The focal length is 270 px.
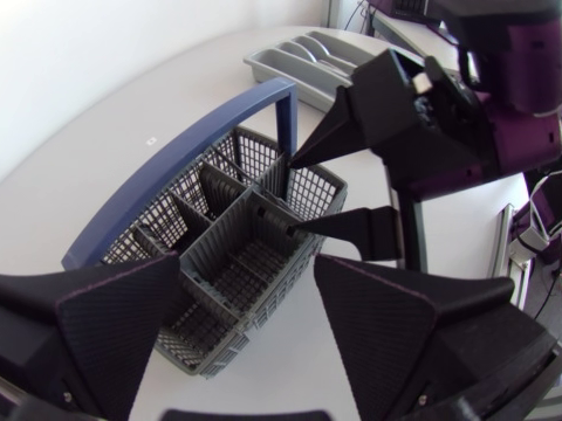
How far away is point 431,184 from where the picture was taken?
13.7 cm

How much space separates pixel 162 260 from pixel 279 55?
1.898 ft

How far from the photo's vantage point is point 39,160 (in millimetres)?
403

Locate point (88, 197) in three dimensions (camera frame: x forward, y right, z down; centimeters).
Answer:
(36.4, -32.4, -1.8)

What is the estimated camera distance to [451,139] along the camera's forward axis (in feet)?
0.34

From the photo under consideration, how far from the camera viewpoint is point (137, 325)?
0.07 metres

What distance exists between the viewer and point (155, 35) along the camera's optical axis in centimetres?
53.6

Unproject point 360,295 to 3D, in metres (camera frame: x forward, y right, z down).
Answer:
(0.083, 0.027, 0.028)

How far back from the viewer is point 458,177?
0.412 feet

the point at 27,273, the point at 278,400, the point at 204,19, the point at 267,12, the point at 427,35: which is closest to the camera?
the point at 278,400

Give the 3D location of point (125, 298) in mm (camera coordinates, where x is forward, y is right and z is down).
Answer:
(66, -45, 28)

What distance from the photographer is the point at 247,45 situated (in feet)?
2.18

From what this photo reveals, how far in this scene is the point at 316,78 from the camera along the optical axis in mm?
518

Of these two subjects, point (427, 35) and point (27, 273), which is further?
point (427, 35)

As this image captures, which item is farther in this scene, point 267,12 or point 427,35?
point 427,35

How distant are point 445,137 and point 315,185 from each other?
0.20 metres

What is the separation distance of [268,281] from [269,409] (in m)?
0.16

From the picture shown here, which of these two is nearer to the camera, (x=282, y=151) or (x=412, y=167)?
(x=412, y=167)

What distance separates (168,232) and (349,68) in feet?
1.87

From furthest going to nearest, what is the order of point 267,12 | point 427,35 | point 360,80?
point 427,35
point 267,12
point 360,80

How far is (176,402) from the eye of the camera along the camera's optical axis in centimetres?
22.9

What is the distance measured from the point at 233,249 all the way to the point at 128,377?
231mm

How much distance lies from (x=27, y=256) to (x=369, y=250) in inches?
19.69
